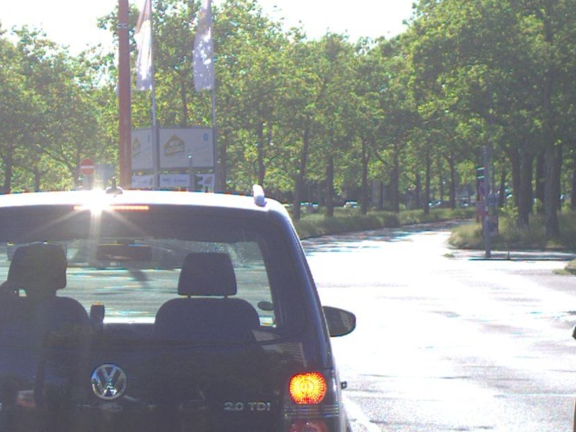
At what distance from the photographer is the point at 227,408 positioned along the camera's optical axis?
25.9 feet

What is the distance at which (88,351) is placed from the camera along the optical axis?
9.72m

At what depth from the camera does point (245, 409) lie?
7.93 meters

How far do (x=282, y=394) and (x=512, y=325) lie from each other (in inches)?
1093

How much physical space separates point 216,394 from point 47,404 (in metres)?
0.56

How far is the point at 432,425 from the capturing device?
59.4 ft

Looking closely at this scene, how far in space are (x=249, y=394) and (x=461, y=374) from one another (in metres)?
16.8

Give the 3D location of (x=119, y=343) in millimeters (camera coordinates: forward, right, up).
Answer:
(9897, -697, -524)

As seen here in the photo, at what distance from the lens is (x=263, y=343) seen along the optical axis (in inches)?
317

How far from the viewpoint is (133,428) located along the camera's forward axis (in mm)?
7989

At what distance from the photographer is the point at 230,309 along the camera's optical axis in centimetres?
802

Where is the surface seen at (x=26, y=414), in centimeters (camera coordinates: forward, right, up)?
(797, -87, -66)

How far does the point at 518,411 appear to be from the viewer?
19.4m

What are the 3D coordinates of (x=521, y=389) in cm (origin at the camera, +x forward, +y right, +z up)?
(2231, 216, -160)

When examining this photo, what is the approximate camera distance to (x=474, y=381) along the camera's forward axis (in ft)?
76.5
